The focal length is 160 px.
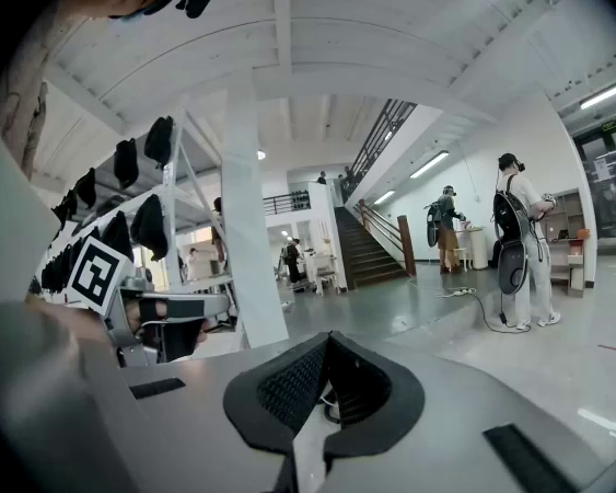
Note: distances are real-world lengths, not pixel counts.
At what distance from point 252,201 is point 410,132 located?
9.220ft

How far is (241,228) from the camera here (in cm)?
99.7

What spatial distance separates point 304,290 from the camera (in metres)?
3.716

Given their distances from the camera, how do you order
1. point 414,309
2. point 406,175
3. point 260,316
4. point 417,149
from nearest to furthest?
point 260,316, point 414,309, point 417,149, point 406,175

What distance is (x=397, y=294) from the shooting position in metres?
2.090

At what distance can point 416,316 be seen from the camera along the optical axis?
1312mm

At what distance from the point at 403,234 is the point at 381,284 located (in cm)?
109.7

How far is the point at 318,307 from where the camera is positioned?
231.3 centimetres

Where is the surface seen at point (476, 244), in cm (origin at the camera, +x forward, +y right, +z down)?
(204.3, 293.1, -6.4)

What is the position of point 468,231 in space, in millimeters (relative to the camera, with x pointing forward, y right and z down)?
(2162, 2857, -303)

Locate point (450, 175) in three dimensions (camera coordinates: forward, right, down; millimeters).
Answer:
(2683, 3032, -1596)

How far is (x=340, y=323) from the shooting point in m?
1.599

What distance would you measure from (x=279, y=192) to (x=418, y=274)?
6100 mm

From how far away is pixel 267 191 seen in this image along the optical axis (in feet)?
22.846

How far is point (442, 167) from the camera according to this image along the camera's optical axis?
2832 millimetres

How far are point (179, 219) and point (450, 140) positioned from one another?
4.335 metres

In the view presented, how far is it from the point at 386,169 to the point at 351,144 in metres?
5.005

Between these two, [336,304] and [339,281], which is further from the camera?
[339,281]

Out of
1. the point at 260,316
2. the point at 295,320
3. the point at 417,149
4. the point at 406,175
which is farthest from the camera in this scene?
the point at 406,175

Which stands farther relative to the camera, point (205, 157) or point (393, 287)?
point (393, 287)

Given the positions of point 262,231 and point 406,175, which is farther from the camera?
point 406,175

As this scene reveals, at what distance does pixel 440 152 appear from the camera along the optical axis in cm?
227.8

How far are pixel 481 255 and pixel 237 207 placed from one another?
11.822 ft
